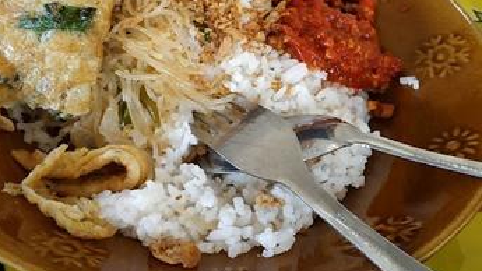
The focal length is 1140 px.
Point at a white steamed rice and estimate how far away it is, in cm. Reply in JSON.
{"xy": [238, 193], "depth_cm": 50.4}
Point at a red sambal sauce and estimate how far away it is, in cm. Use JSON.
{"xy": [324, 23], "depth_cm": 55.9}
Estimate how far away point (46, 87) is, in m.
0.512
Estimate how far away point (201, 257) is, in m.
0.472
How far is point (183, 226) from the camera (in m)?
0.483
